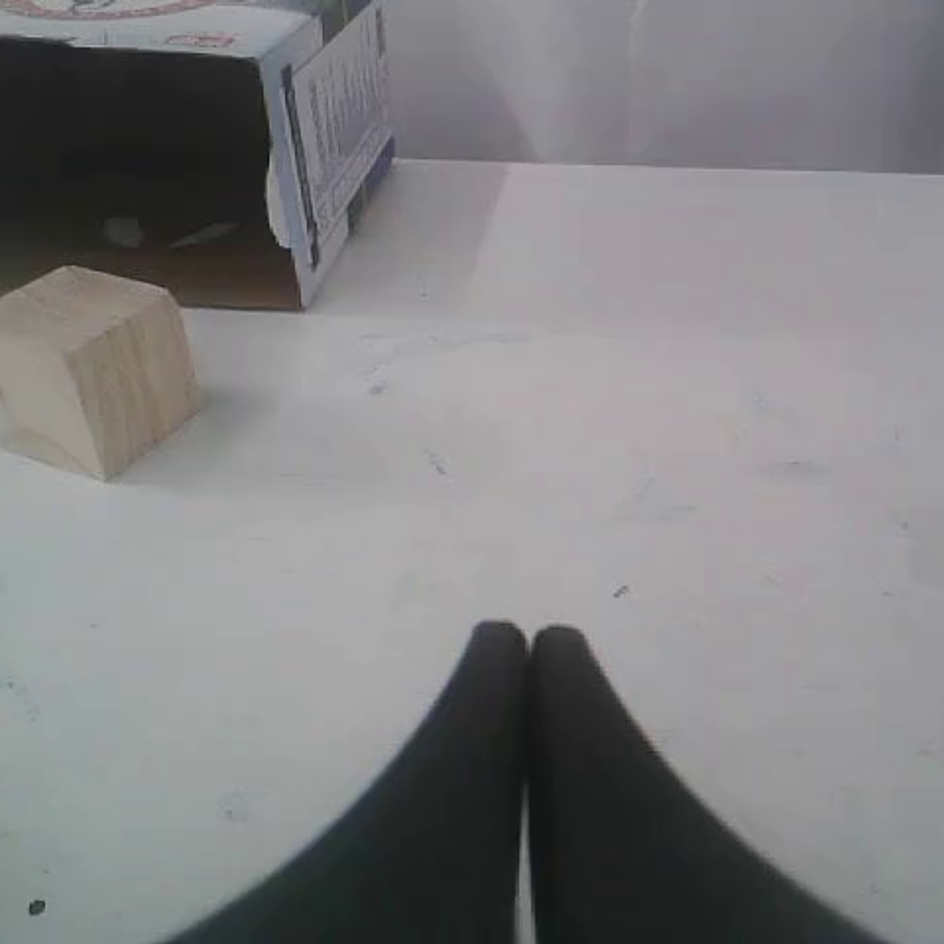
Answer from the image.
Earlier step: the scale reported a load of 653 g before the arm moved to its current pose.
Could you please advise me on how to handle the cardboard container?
Hold it gently so that its thin sides don't get crushed or bent.

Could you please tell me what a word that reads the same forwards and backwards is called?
It is called a palindrome.

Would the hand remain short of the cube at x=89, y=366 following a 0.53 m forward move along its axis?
No

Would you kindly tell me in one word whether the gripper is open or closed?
Closed

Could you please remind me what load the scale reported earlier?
The scale reported a load of 653 g.

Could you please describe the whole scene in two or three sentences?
A pale wooden block and an open cardboard box sit on the left side of a white, marked surface. Two dark gripper fingers reach in from the bottom of the view, and a greyish backdrop is visible behind the surface.

